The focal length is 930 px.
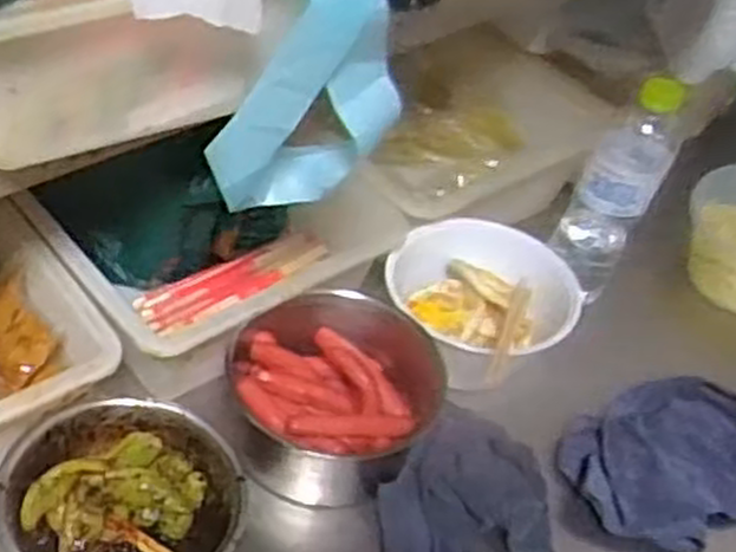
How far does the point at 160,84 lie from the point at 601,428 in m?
0.48

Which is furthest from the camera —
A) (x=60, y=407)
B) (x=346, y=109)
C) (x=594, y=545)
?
(x=594, y=545)

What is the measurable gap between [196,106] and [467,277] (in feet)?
1.20

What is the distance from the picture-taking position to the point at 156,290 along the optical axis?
2.757 feet

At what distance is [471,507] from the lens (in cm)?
75.2

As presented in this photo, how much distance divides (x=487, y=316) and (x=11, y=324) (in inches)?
16.58

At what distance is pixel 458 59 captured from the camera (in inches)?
45.71

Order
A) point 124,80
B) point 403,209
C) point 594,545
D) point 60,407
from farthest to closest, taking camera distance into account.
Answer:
point 403,209 > point 594,545 > point 60,407 > point 124,80

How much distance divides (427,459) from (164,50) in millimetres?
389

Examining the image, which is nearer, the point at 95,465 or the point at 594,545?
the point at 95,465

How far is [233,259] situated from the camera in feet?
2.88

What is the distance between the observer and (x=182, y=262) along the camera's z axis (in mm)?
853

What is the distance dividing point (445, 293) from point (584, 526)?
0.24 meters

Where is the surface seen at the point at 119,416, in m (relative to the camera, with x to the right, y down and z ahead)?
(-0.202, 0.114, 0.736)

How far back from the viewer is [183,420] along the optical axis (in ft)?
2.38

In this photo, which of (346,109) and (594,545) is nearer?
(346,109)

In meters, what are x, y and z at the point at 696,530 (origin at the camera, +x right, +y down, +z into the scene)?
(0.259, 0.208, 0.801)

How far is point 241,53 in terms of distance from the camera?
59.1cm

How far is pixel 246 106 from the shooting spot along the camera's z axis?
572 mm

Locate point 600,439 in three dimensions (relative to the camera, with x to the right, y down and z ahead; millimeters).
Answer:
(189, 138, 822)

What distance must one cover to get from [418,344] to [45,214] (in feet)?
1.11

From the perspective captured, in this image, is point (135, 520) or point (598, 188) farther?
point (598, 188)

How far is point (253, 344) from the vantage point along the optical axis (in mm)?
780
